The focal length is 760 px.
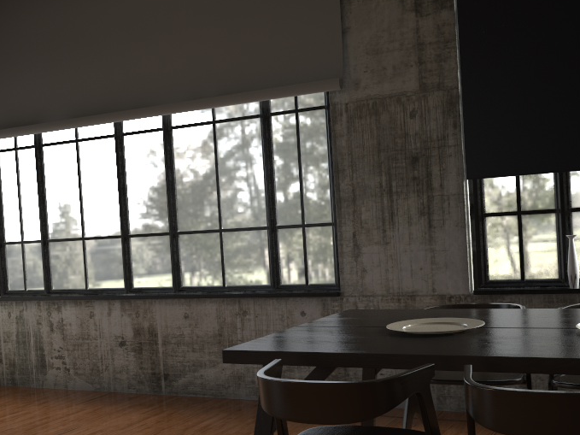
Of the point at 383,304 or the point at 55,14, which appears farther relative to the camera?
the point at 55,14

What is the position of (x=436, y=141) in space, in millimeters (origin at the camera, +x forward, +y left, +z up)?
(6166, -1198, 619)

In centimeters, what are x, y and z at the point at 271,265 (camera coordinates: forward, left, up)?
(698, 17, -44)

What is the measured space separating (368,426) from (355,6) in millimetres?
3996

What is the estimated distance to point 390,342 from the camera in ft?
12.2

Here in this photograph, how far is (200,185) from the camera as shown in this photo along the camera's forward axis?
737 centimetres

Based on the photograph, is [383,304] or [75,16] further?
[75,16]

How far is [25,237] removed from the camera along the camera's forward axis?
846 cm

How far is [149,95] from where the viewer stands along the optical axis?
7445 millimetres

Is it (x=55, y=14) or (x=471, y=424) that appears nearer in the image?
(x=471, y=424)

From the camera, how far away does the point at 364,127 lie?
21.2ft

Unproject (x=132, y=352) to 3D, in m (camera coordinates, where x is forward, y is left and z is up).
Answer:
(7.67, 1.59, -1.37)

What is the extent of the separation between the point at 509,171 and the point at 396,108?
1.07 m

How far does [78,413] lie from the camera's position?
696 cm

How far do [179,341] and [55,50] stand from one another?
10.8 ft

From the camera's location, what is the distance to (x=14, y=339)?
8.45 m

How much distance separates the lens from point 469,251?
6107 millimetres

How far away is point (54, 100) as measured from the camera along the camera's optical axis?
8034mm

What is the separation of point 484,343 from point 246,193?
3936 mm

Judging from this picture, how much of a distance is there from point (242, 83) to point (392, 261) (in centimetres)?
214

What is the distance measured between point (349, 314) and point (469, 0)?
2791 millimetres

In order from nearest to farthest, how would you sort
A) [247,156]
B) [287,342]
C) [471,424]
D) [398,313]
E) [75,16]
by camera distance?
[471,424] < [287,342] < [398,313] < [247,156] < [75,16]

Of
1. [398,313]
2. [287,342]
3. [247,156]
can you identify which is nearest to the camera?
[287,342]
